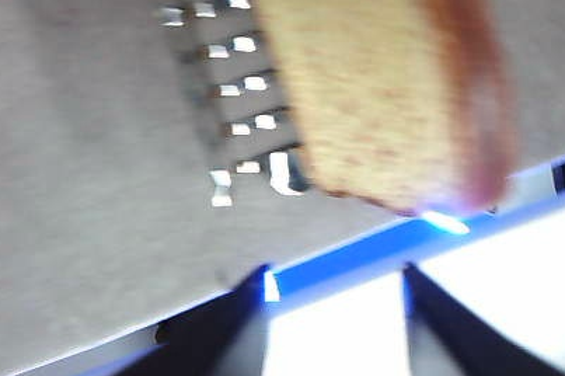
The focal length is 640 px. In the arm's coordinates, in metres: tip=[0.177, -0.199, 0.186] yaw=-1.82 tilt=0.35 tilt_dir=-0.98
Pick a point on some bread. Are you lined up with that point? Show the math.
Bread: at (369, 6)
Where the gripper would land: (250, 174)
Error right in the image ≈ 0.026 m
Error up in the image ≈ 0.067 m
Image right, in the arm's axes = (cos(yaw), sin(yaw)) = (cos(-1.82), sin(-1.82)) = (-0.247, -0.969)
Image up, in the arm's axes = (-sin(yaw), cos(yaw)) = (0.969, -0.247)
Move = error right * image right + error up * image up = 0.026 * (-0.247, -0.969) + 0.067 * (0.969, -0.247) = (0.059, -0.042) m
Goal = tip + move = (0.177, -0.199) + (0.059, -0.042) = (0.236, -0.241) m
Length of the move = sqrt(0.059^2 + (-0.042)^2) = 0.072 m
Lined up (within 0.02 m)? 0.072 >= 0.02, so no
